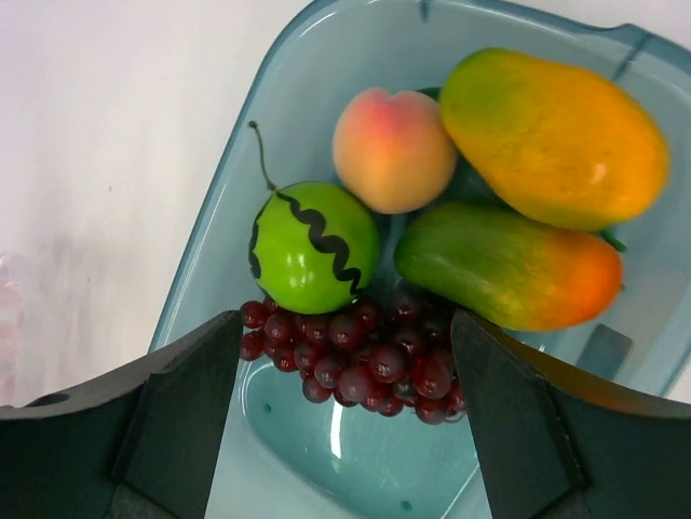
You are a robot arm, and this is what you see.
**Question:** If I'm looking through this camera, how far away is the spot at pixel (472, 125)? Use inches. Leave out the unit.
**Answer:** 8.0

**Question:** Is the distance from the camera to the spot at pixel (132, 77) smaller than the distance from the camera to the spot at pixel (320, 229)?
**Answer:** No.

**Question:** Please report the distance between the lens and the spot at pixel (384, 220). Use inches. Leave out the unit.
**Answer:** 11.7

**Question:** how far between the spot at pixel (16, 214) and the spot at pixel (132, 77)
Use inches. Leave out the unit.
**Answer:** 8.1

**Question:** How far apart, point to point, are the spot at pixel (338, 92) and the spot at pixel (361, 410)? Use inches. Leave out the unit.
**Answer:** 9.2

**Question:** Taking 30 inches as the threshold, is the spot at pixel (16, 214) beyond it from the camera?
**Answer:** No.

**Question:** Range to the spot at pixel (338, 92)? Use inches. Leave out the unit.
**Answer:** 12.1

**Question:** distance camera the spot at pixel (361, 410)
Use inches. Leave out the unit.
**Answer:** 12.3

